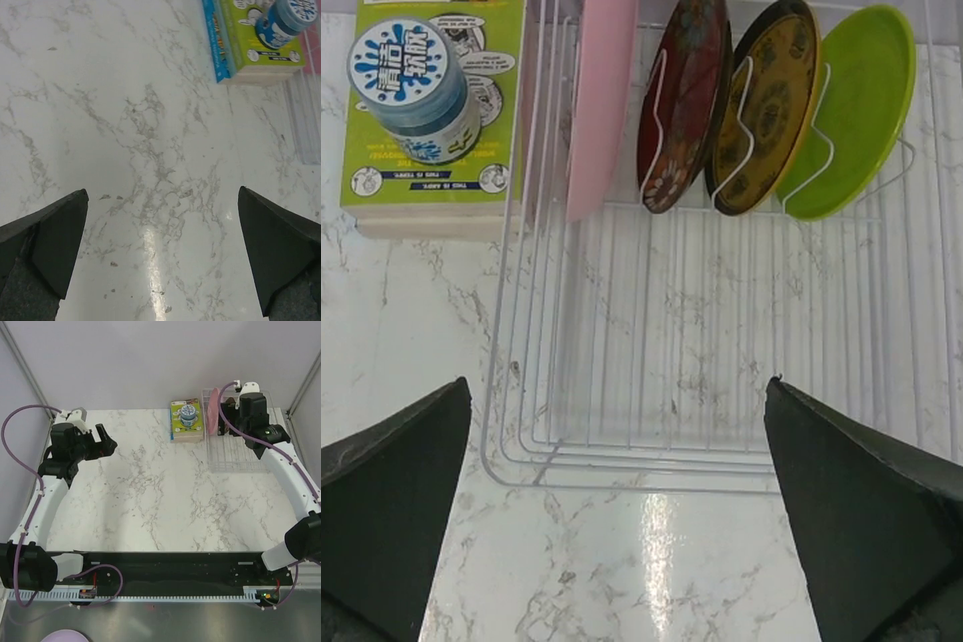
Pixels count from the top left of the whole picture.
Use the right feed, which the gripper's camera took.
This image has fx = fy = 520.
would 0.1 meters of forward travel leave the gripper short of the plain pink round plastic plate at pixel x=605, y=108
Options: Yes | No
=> Yes
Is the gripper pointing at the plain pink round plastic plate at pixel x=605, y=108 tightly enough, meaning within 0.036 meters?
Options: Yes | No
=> Yes
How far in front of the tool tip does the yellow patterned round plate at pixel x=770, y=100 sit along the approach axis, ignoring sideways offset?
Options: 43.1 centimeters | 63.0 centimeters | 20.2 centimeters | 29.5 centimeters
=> 29.5 centimeters
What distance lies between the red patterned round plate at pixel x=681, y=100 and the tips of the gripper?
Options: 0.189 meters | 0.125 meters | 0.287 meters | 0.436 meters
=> 0.287 meters
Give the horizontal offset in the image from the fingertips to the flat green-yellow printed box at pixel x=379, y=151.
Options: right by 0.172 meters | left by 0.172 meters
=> left by 0.172 meters
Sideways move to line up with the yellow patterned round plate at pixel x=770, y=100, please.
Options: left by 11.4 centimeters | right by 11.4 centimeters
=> right by 11.4 centimeters
